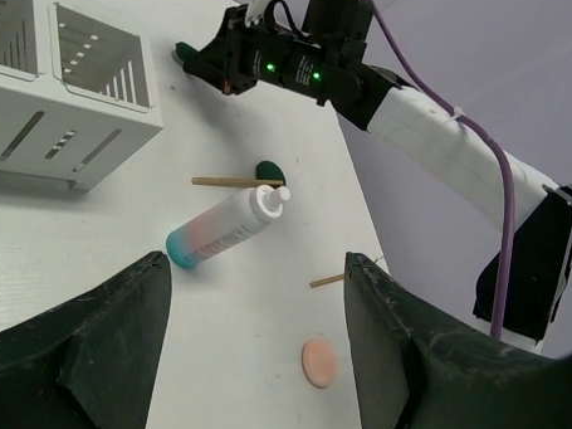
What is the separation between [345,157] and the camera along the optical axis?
0.893 metres

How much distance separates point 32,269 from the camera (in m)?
0.410

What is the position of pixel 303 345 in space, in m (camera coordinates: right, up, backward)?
(0.022, -0.164, -0.624)

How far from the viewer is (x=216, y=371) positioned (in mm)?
511

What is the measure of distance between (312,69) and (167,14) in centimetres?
26.0

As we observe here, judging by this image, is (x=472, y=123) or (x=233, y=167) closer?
(x=472, y=123)

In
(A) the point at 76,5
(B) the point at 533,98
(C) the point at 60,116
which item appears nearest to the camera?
(C) the point at 60,116

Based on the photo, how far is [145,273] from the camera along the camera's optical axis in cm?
12.1

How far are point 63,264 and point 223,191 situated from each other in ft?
0.768

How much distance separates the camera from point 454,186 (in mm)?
476

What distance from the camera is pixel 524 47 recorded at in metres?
0.786

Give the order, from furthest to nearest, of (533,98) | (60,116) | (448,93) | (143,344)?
(448,93), (533,98), (60,116), (143,344)

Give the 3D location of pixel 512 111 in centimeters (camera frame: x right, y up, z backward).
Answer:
(36.2, 16.5, -79.4)

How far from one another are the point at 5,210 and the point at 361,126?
13.58 inches

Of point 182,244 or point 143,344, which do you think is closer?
point 143,344

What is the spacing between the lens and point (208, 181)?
60.5 cm

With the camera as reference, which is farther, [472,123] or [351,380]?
[351,380]

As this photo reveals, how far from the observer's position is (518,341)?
17.76 inches

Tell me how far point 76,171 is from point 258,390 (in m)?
0.299

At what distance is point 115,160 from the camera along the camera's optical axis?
0.433 metres

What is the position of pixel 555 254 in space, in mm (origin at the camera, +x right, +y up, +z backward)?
(236, -35, -436)

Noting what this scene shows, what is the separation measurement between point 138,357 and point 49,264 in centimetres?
35.3

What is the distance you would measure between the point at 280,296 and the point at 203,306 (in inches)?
5.05
